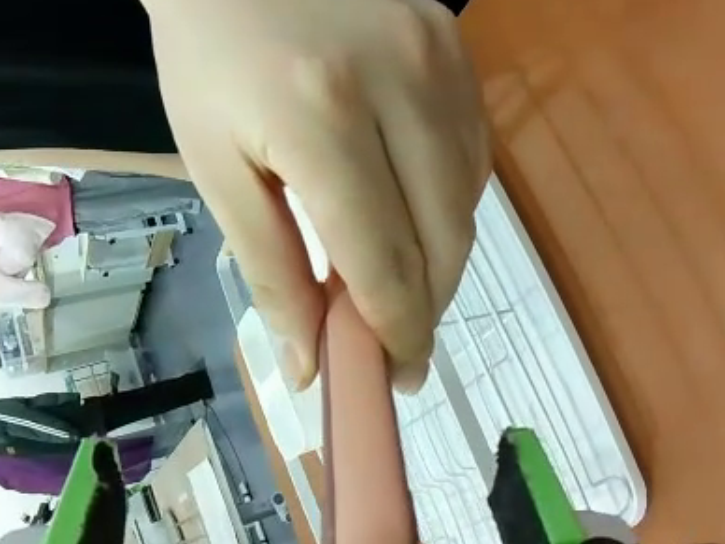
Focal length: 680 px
Operator: Estimate the distance from the camera to pixel (71, 337). Roughly is fine. Say it as you would aloud.
Robot: Five hundred forty-eight centimetres.
Operator: Estimate the distance from the camera to pixel (540, 57). Roughly is fine. Say it as you would aloud.
Robot: Forty-nine centimetres.
Operator: Estimate the distance from the camera to pixel (651, 395). Roughly is fine. Say it as you would aloud.
Robot: Forty-six centimetres.
Operator: Estimate the distance from the camera to pixel (199, 389). Roughly is fine. Say it as you would aloud.
Robot: Four hundred forty-three centimetres.
